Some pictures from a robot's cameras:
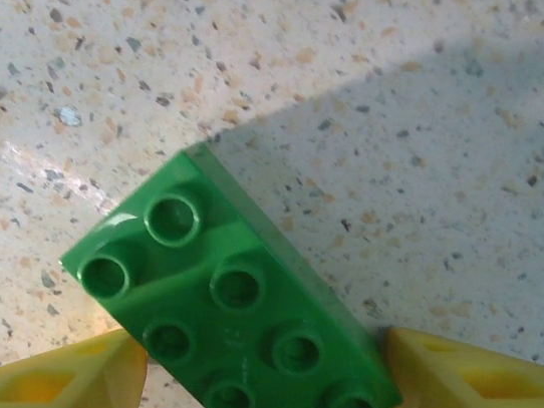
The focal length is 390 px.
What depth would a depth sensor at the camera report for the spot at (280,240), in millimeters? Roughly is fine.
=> 81 mm
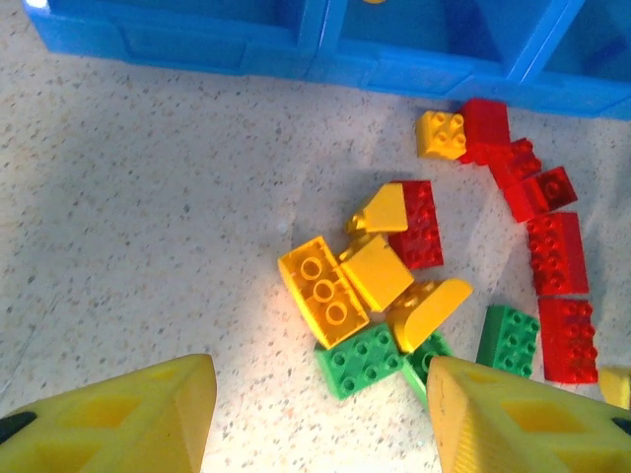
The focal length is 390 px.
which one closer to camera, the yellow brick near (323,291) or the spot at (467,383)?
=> The spot at (467,383)
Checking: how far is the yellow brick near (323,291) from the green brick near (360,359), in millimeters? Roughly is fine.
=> 49 mm
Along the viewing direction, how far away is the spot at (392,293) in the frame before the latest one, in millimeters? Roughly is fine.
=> 91 mm
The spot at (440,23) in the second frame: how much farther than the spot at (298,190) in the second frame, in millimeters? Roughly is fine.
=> 62 mm
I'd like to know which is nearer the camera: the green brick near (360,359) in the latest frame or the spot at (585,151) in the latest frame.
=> The green brick near (360,359) in the latest frame
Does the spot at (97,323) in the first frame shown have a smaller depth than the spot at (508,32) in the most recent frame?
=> Yes
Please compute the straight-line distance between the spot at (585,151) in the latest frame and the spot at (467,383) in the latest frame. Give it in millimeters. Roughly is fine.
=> 378 mm
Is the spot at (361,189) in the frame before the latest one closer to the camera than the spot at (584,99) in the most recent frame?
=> Yes
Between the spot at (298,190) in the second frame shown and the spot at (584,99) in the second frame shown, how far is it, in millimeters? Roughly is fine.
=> 244 mm
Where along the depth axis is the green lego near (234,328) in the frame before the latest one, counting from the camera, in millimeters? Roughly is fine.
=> 71 mm
